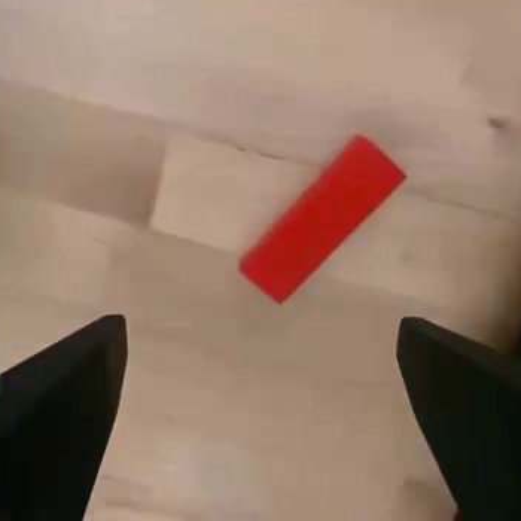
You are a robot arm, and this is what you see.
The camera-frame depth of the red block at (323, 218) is 19.7 cm.
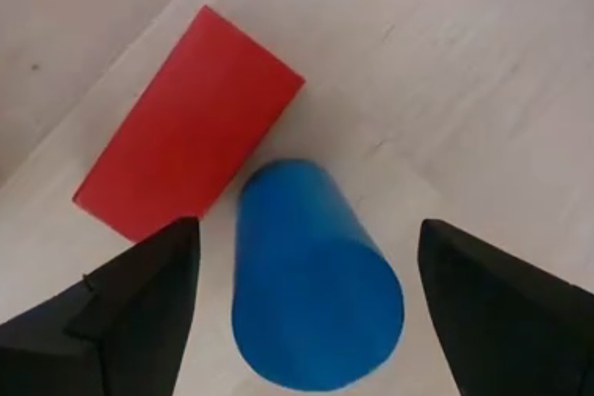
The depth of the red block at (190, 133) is 13.4 cm.
